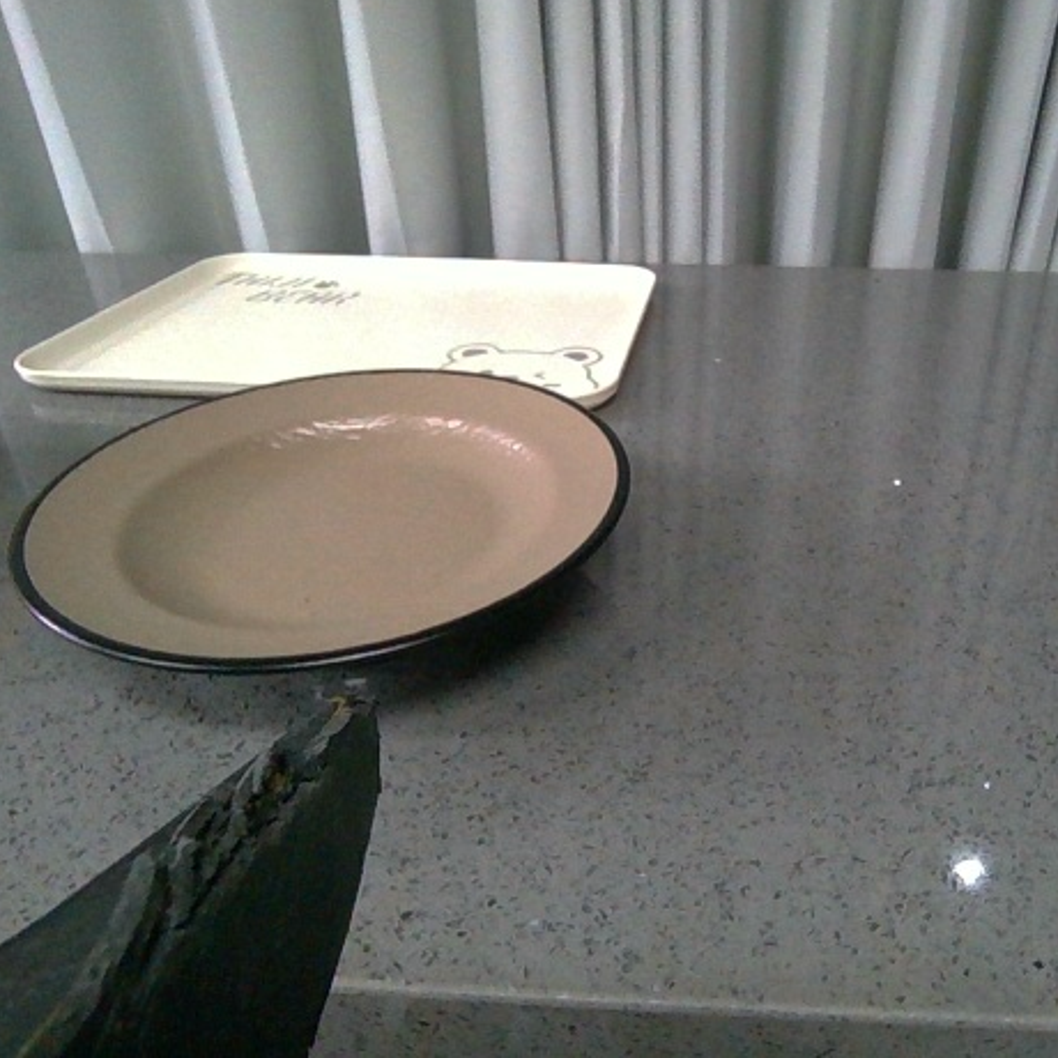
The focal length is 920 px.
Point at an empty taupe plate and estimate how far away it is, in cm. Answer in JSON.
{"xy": [313, 507], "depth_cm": 39.8}
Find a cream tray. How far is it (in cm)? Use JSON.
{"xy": [265, 323], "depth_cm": 65.8}
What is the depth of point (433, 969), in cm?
23.1
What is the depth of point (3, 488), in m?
0.456
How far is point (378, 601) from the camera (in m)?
0.339
